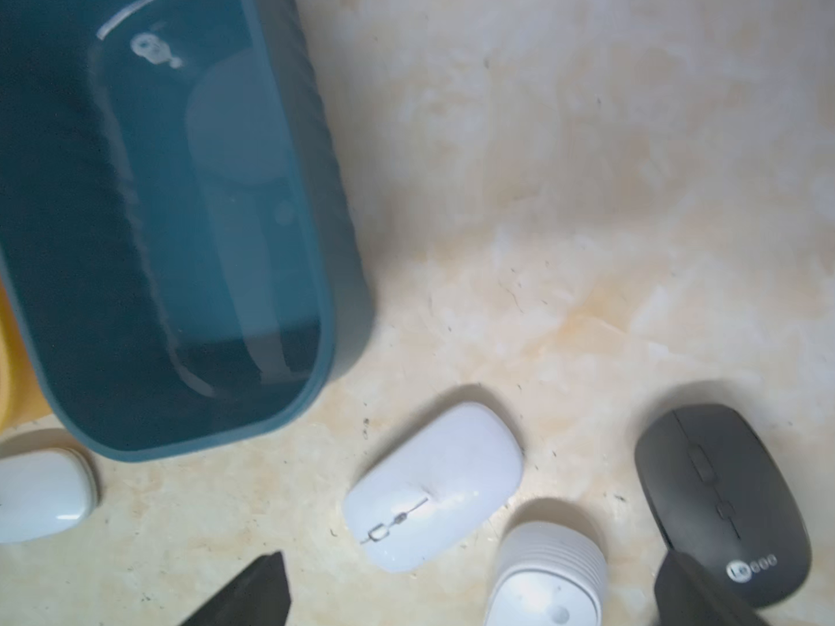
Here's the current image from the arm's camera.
The dark teal oval plastic box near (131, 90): lateral and vertical shift needed to align the TCP?
A) left: 20.0 centimetres, down: 10.7 centimetres
B) right: 20.0 centimetres, up: 10.7 centimetres
C) right: 20.0 centimetres, down: 10.7 centimetres
D) left: 20.0 centimetres, up: 10.7 centimetres
Answer: D)
How far is the black mouse from the end effector fingertips?
A) 26.9 centimetres
B) 14.0 centimetres
C) 51.6 centimetres
D) 7.3 centimetres
Answer: B)
How much reach is still needed along the approach axis to get level with the dark teal oval plastic box?
A) 36.2 centimetres
B) 19.6 centimetres
Answer: B)
